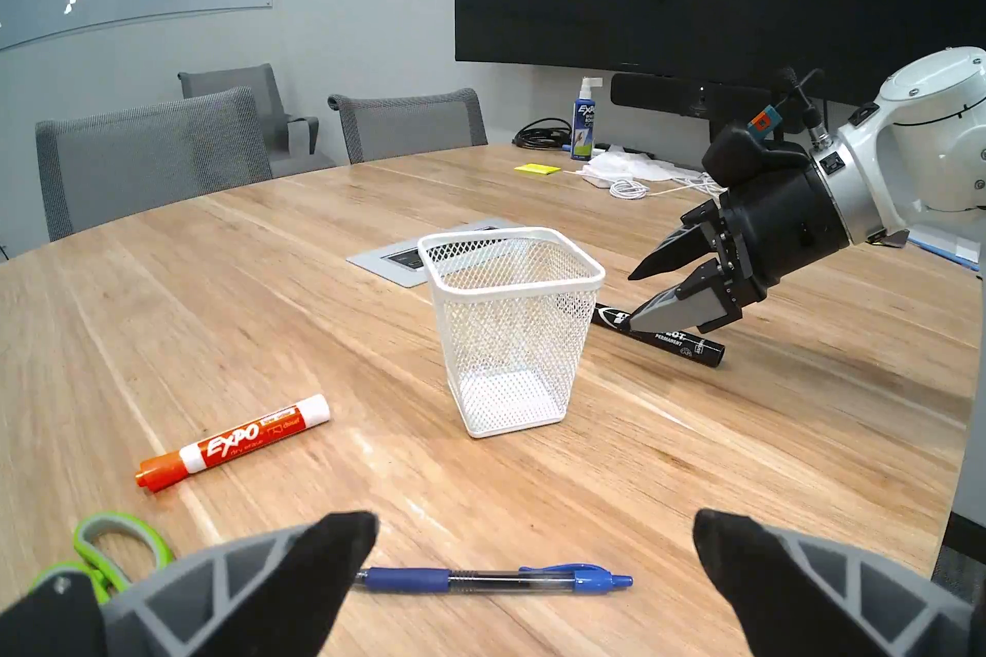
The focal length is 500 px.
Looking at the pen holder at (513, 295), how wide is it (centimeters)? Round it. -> It measures about 9 cm.
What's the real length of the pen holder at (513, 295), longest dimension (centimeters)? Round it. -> It comes to about 14 cm.
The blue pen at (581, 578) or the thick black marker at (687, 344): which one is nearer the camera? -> The blue pen.
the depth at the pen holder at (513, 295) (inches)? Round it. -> The depth is 10 in.
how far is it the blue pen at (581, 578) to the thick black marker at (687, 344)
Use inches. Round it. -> Approximately 10 in.
